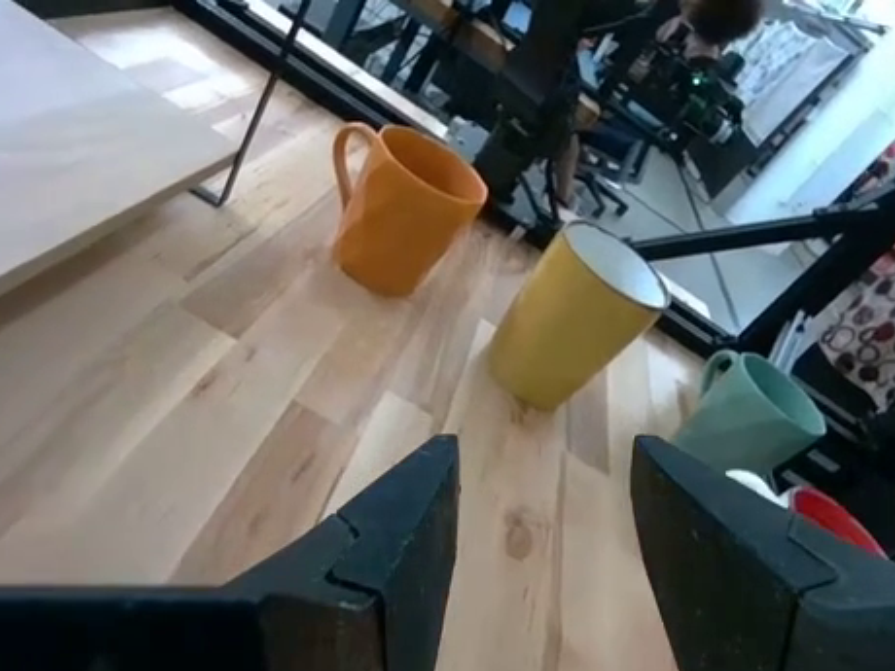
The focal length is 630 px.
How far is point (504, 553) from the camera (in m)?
0.36
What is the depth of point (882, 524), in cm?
261.3
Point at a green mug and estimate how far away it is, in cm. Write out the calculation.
Pixel: (753, 424)
Opposite edges: (701, 394), (807, 447)
Size in pixels = sqrt((807 - 701)**2 + (447 - 394)**2) = 119 px
True size ~ 9.1 cm
Distance = focal length * true size / size in pixels = 630 * 9.1 / 119 = 48.2 cm
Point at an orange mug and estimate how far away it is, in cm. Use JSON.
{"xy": [411, 203], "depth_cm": 42.2}
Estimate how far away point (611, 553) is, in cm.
41.1
